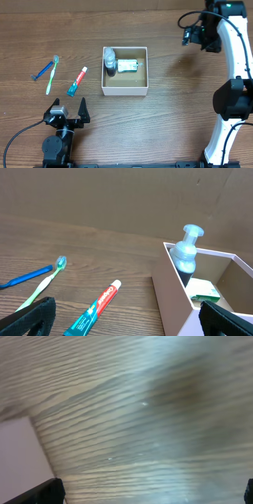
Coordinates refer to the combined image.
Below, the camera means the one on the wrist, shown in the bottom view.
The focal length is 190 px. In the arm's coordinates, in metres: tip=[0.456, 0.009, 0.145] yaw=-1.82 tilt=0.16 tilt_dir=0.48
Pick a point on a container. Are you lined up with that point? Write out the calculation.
Container: pixel (0, 463)
Where the gripper would land: (165, 410)
Gap right in the picture ≈ -0.174 m
Gap up in the picture ≈ -0.049 m
Picture right, in the arm's axes = (cos(yaw), sin(yaw)) = (cos(-1.82), sin(-1.82)) = (-0.247, -0.969)
Picture up, in the arm's axes = (-sin(yaw), cos(yaw)) = (0.969, -0.247)
Move = gap right × picture right + gap up × picture up = -0.174 × (-0.247, -0.969) + (-0.049) × (0.969, -0.247) = (-0.005, 0.181) m
New position = tip + move = (0.456, 0.009) + (-0.005, 0.181) = (0.451, 0.190) m
Distance to move = √((-0.005)² + 0.181²) = 0.181 m
Lined up (within 0.02 m)? 0.181 ≥ 0.02, so no
